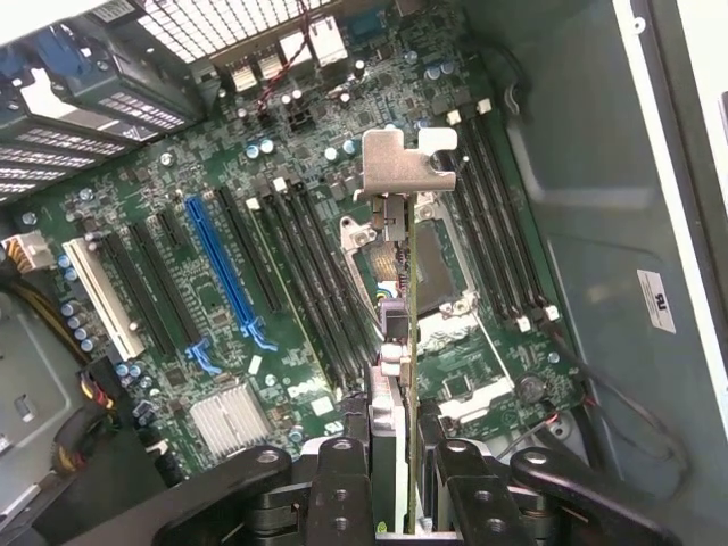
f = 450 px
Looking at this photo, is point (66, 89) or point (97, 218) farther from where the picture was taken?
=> Point (97, 218).
